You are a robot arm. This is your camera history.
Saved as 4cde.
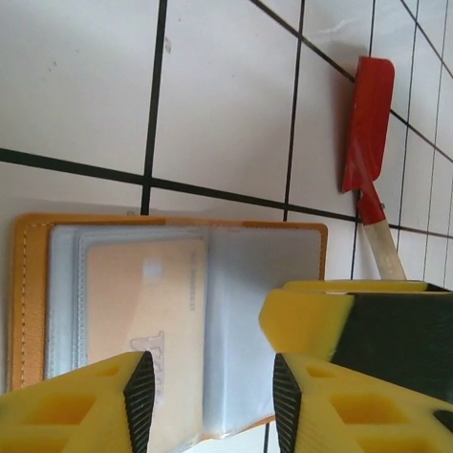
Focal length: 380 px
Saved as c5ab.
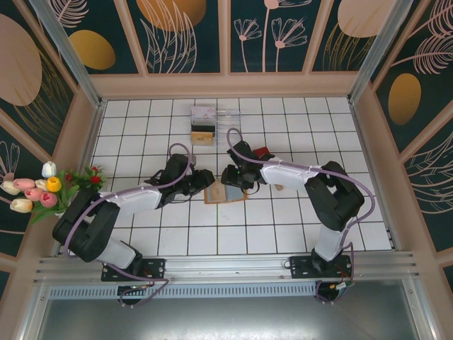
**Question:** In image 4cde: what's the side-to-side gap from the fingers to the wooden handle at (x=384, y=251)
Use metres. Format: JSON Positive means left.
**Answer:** {"left_m": -0.129}

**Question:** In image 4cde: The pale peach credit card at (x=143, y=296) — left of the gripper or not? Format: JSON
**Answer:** {"result": true}

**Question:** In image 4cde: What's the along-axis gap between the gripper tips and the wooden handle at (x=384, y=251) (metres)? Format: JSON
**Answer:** {"result_m": 0.178}

